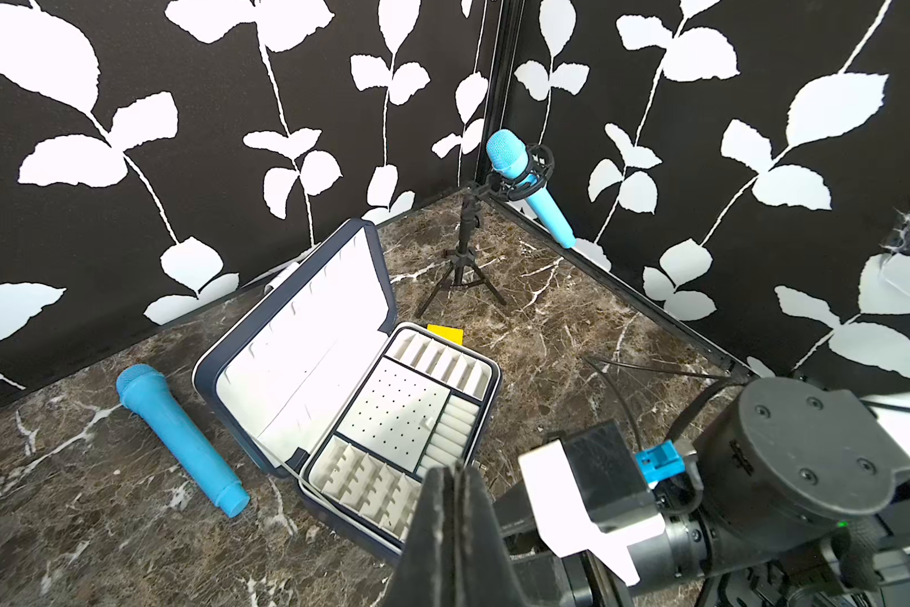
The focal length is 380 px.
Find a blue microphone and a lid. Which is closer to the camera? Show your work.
Blue microphone: pixel (506, 152), depth ≈ 48.4 cm
Lid: pixel (278, 376), depth ≈ 36.1 cm
Comparison: 36.1 < 48.4
Answer: lid
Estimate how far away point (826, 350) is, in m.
0.594
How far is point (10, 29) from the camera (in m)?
0.346
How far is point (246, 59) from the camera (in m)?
0.485
